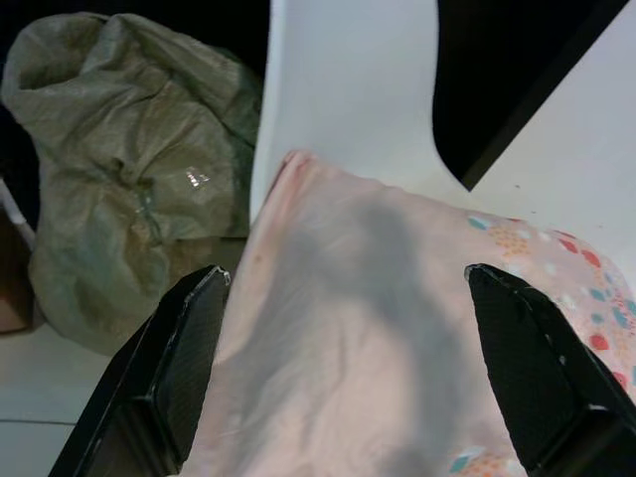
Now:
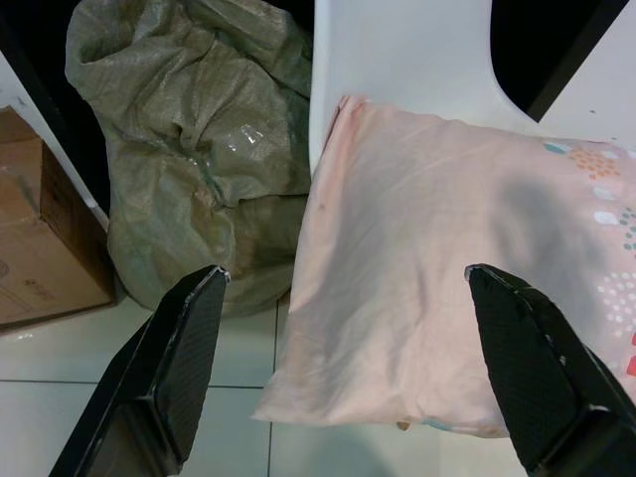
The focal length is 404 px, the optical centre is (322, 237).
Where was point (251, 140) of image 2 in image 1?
[195, 183]
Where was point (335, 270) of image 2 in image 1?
[263, 325]
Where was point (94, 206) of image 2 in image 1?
[22, 222]
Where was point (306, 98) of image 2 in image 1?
[253, 148]
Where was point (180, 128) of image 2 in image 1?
[121, 163]
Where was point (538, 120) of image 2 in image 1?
[470, 189]
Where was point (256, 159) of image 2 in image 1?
[198, 202]
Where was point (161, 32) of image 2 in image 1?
[112, 67]
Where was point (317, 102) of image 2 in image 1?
[261, 155]
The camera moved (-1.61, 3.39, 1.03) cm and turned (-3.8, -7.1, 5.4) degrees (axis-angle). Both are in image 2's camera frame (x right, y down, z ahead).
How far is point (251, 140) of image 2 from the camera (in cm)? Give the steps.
In image 1: (195, 183)
Lens distortion: small
Without the rotation = (195, 183) rotated by (3.8, 7.1, -5.4) degrees = (242, 167)
Shift in y = 167 - 140 = 27 px
Pixels from centre = 167 - 237 = -70 px
Depth = (focal length · move down - pixels from centre · move ahead) / shift = (404 · 3.39 - (-70) · 1.03) / 27 = (1369.56 - (-72.1)) / 27 = 1441.66 / 27 = 53.4 cm
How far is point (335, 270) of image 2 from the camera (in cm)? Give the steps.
In image 1: (263, 325)
Lens distortion: small
Without the rotation = (263, 325) rotated by (3.8, 7.1, -5.4) degrees = (321, 299)
Shift in y = 299 - 270 = 29 px
Pixels from centre = 299 - 237 = 62 px
Depth = (focal length · move down - pixels from centre · move ahead) / shift = (404 · 3.39 - 62 · 1.03) / 29 = (1369.56 - 63.86) / 29 = 1305.7 / 29 = 45.0 cm
